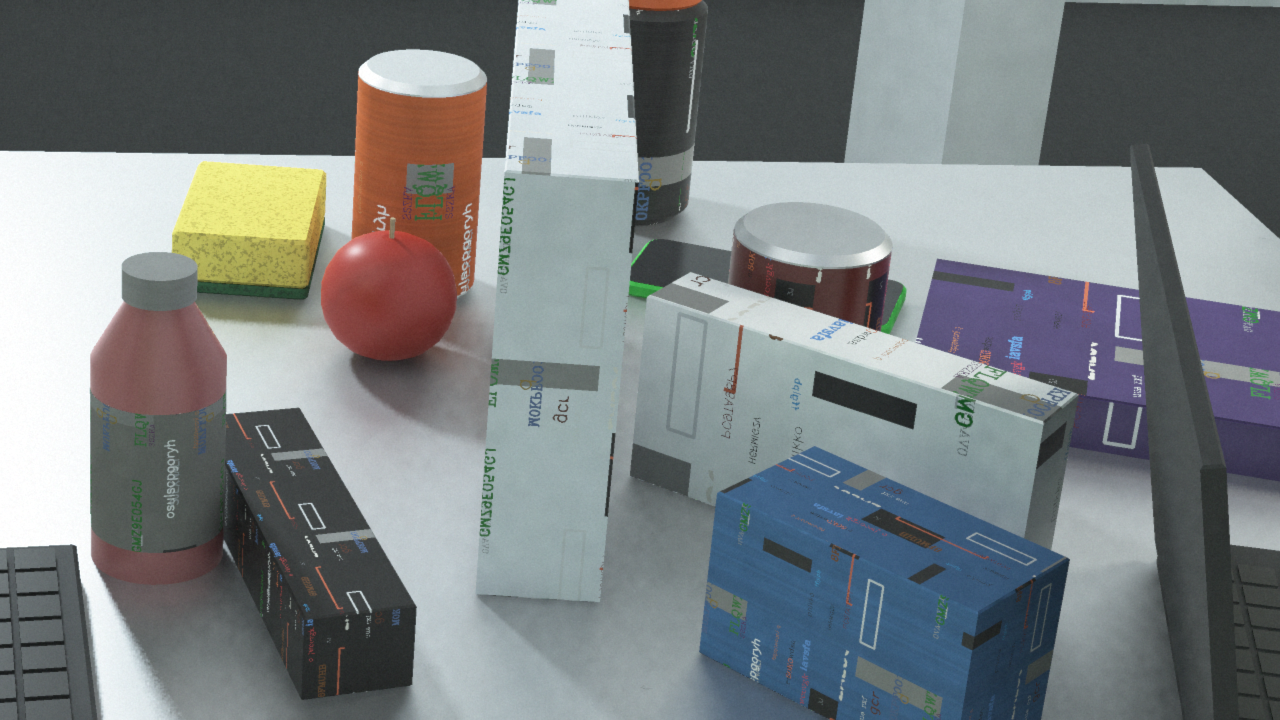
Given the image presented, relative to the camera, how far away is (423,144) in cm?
127.3

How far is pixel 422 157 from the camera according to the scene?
1276mm

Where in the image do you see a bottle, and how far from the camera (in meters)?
(157, 429), 1.005 meters

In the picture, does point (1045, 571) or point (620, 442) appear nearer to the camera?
point (1045, 571)

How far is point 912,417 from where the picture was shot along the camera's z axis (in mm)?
1069

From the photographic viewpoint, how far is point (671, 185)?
1441 millimetres

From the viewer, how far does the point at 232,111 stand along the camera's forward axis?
4023 millimetres

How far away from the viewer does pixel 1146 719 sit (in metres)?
1.006

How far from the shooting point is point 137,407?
100.1cm

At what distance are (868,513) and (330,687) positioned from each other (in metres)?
0.220

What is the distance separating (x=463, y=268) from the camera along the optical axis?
1.318m

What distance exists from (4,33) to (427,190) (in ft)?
10.447

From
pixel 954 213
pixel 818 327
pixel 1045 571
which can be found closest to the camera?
pixel 1045 571

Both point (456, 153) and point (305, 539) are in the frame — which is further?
point (456, 153)

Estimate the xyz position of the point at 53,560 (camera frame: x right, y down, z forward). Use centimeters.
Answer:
(-23.6, 8.1, 101.1)

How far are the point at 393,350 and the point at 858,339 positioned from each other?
253mm

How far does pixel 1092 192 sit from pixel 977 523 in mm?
625

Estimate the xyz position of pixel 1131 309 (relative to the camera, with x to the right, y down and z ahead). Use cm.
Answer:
(25.9, -2.7, 132.4)
